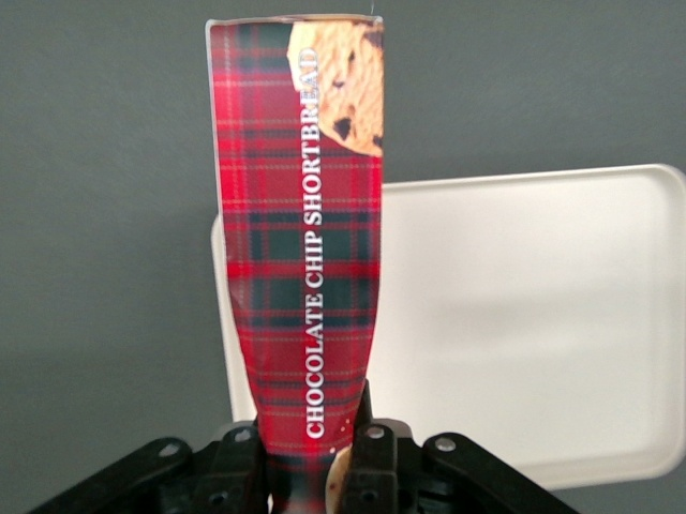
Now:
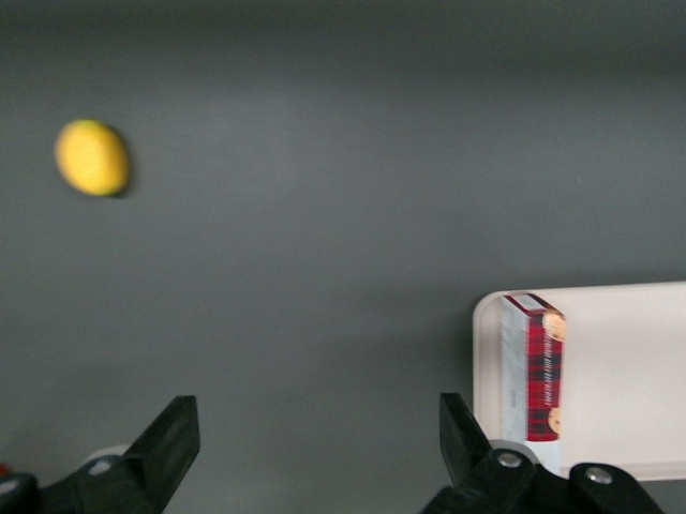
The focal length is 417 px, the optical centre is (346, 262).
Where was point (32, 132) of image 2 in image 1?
out of view
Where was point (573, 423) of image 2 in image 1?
[411, 406]
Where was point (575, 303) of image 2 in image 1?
[397, 224]
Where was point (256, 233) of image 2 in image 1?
out of view
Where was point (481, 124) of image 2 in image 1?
out of view
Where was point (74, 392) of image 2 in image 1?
out of view
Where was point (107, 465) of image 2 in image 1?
on the gripper
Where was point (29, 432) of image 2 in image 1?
out of view
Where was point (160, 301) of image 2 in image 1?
out of view
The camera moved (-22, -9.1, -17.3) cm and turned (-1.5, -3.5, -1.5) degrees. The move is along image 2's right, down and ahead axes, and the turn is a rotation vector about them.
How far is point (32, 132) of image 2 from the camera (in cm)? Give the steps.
Same point in image 1: out of view, so can't triangulate
Depth by eye ≈ 46.9 cm
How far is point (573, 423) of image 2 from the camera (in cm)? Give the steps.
Same point in image 1: (411, 406)
Lens distortion: small
With the camera's turn undone = (411, 406) rotated by (1.5, 3.5, 1.5) degrees = (433, 397)
Disparity in x = 433 − 573 = -140 px
Pixels from centre = 433 − 346 = 87 px
Depth = (focal length × move right − pixels from centre × move ahead) ÷ disparity = (417 × (-22) − 87 × (-17.3)) ÷ (-140) = (-9174 − (-1505.1)) ÷ (-140) = -7668.9 ÷ (-140) = 54.8 cm
